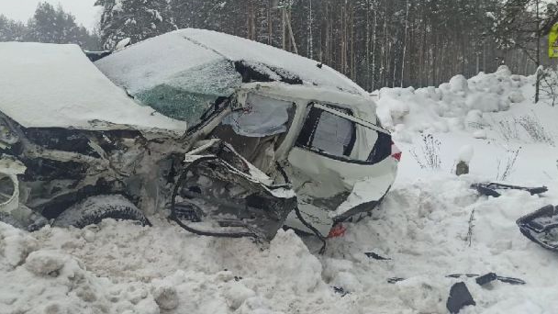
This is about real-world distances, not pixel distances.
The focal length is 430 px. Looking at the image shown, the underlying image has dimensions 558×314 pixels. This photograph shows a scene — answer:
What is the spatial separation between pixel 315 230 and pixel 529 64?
7667 centimetres

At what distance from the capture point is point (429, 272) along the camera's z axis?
3977 mm

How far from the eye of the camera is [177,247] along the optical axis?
304 cm

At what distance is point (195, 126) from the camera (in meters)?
3.39

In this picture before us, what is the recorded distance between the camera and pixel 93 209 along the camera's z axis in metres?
2.95

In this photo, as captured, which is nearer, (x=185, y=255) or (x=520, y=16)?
(x=185, y=255)

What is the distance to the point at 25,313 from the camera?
1.65 meters

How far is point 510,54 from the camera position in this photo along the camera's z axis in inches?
2249

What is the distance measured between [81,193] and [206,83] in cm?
132

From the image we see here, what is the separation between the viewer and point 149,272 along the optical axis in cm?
267

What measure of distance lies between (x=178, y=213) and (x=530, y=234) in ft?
10.6

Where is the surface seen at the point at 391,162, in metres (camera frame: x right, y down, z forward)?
(1.25, 0.06, 4.94)

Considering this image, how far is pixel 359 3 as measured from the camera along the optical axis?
3305 cm

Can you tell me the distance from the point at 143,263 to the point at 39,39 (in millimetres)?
53970

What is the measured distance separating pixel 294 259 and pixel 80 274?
159 centimetres

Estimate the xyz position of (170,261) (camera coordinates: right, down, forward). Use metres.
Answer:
(-0.73, 0.70, 2.88)

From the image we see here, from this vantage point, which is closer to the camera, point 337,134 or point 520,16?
point 337,134

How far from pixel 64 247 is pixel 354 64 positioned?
33851 millimetres

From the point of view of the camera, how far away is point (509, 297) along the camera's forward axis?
10.8 feet

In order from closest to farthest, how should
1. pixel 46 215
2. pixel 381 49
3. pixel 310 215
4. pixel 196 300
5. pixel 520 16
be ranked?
1. pixel 196 300
2. pixel 46 215
3. pixel 310 215
4. pixel 520 16
5. pixel 381 49

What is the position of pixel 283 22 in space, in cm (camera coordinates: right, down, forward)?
(23, -813, 2614)

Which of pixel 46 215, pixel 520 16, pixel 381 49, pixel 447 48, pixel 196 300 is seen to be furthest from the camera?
pixel 447 48

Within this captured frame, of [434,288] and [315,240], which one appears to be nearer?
[434,288]
